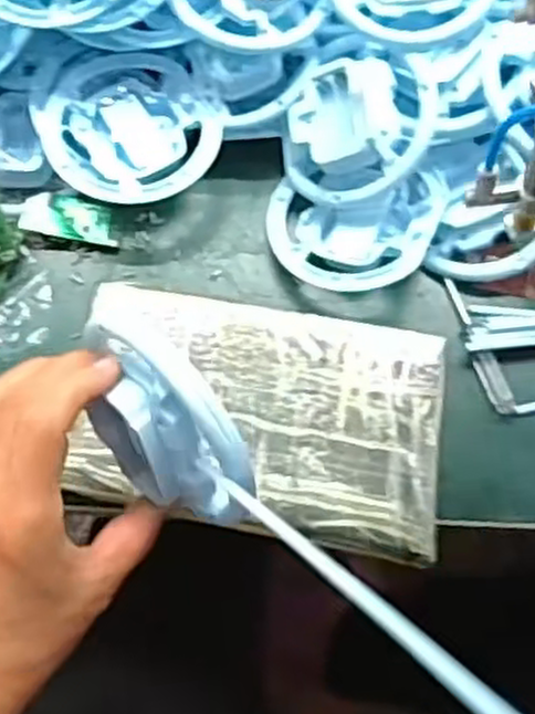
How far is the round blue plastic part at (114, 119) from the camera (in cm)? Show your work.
Endpoints: (32, 125), (223, 125)
Physical size ≈ 11.9 cm
Apparent size = 223 - 32 = 191 px
Focal length ≈ 850 px
Depth = focal length × physical size / apparent size = 850 × 11.9 / 191 = 53.0 cm
